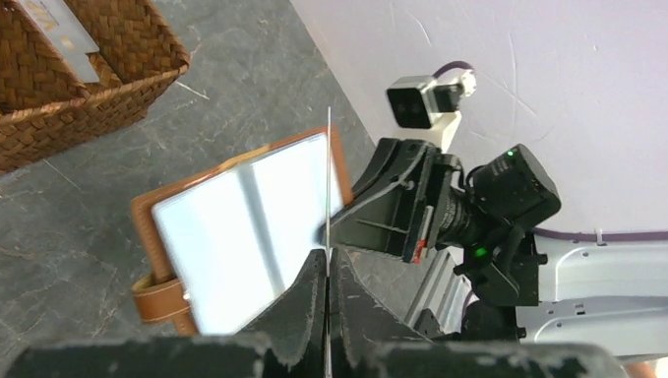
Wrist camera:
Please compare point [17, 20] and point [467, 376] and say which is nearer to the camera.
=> point [467, 376]
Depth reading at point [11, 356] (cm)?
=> 23.6
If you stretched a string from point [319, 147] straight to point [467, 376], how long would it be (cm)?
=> 27.2
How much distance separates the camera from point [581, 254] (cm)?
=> 39.6
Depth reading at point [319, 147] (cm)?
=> 30.0
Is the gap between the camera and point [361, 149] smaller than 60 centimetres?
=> no
